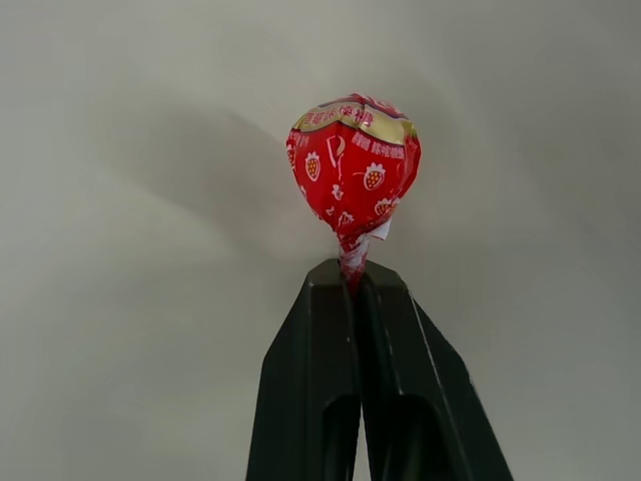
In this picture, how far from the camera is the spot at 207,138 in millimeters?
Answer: 101 mm
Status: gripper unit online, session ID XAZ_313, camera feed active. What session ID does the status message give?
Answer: The session ID is XAZ_313.
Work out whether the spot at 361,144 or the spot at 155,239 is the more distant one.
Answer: the spot at 155,239
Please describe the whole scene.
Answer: A dark gripper reaches in from the bottom of the view, with a lollipop at the tips of its jaws. The lollipop has a shiny red wrapper printed with strawberries and a gold band. Behind it is a plain, pale surface with soft shadows.
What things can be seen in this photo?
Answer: A wrapped red lollipop, a pair of dark gripper jaws and a plain pale surface are in view.
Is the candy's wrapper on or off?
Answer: Still on
